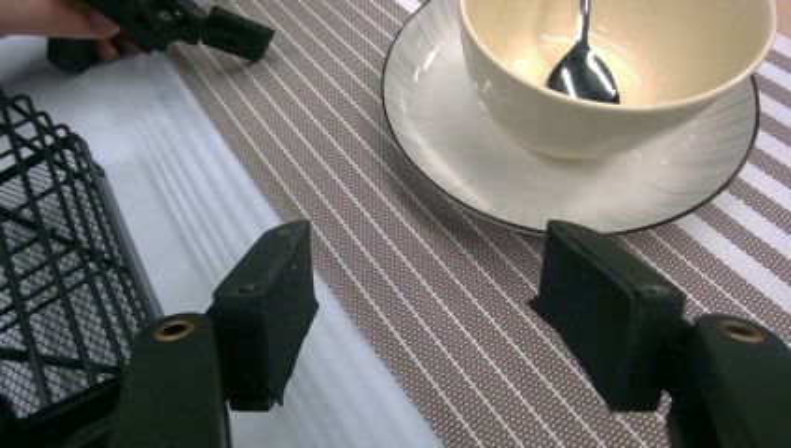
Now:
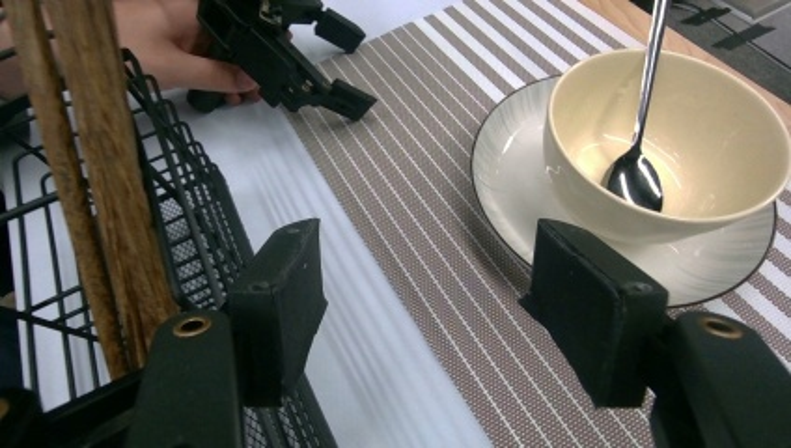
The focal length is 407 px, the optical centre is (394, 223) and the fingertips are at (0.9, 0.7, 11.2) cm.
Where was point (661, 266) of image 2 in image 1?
[626, 184]
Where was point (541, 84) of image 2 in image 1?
out of view
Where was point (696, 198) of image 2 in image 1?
[660, 85]
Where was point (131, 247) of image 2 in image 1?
out of view
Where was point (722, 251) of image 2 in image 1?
[694, 157]
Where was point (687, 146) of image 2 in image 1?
[642, 31]
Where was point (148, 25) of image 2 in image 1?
out of view
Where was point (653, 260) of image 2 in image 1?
[616, 177]
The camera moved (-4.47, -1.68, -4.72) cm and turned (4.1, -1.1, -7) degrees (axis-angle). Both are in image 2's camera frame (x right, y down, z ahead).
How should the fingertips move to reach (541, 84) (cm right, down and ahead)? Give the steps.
In image 1: out of view, so can't triangulate
Depth: about 29.4 cm
Right of the camera = (x - centre x) * depth / focal length = (541 - 394) * 29.4 / 407 = 10.6 cm
Down from the camera = (y - centre y) * depth / focal length = (84 - 223) * 29.4 / 407 = -10.0 cm
Offset = (right, down, depth) - fingertips = (10.6, -10.0, 29.4) - (0.9, 0.7, 11.2) = (9.7, -10.7, 18.2) cm
Would closing now pinch that exact spot? no
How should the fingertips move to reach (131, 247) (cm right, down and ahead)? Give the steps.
In image 1: out of view, so can't triangulate
Depth: about 11.1 cm
Right of the camera = (x - centre x) * depth / focal length = (131 - 394) * 11.1 / 407 = -7.2 cm
Down from the camera = (y - centre y) * depth / focal length = (247 - 223) * 11.1 / 407 = 0.7 cm
Offset = (right, down, depth) - fingertips = (-7.2, 0.7, 11.1) - (0.9, 0.7, 11.2) = (-8.1, 0.0, -0.1) cm
Would closing now pinch that exact spot? no
